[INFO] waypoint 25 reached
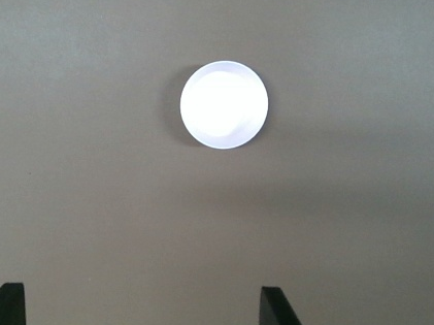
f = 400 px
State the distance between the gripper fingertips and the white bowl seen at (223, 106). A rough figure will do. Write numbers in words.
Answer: eighteen inches
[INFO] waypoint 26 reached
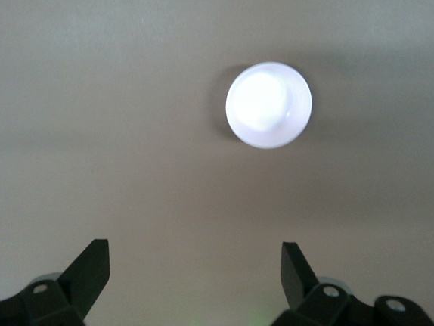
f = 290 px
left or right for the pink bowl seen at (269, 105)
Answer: right
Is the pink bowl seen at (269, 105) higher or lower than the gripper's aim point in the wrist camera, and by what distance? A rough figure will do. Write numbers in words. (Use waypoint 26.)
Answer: up by four inches
